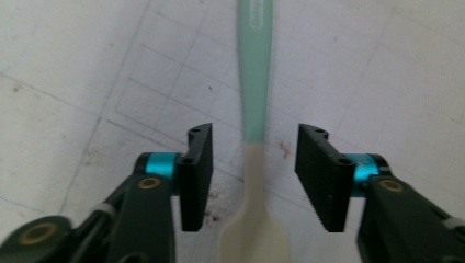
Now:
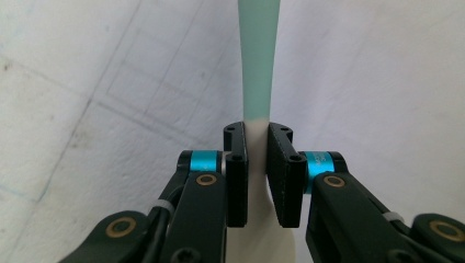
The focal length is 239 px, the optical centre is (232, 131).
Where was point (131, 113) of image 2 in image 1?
[140, 129]
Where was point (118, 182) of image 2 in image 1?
hidden
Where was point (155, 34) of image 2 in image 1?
[160, 48]
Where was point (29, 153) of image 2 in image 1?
[44, 172]
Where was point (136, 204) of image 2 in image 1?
hidden
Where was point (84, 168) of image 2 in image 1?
[99, 184]
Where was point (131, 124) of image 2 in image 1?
[141, 140]
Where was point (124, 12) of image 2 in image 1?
[127, 27]
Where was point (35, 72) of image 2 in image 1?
[44, 93]
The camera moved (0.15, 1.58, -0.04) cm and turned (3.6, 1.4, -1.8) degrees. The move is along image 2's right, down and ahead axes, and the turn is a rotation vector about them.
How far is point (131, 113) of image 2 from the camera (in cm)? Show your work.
In image 1: (140, 129)
Lens distortion: small
Without the rotation = (140, 129) rotated by (-3.6, -1.4, 1.8) degrees = (133, 141)
Disparity in y = 141 - 113 = 28 px
Pixels from centre = 141 - 131 = 10 px
Depth = (focal length * move down - pixels from centre * move ahead) / disparity = (239 * 1.58 - 10 * (-0.04)) / 28 = (377.62 - (-0.4)) / 28 = 378.02 / 28 = 13.5 cm
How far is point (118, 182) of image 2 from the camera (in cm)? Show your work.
In image 1: hidden, so can't triangulate
Depth: about 13.2 cm
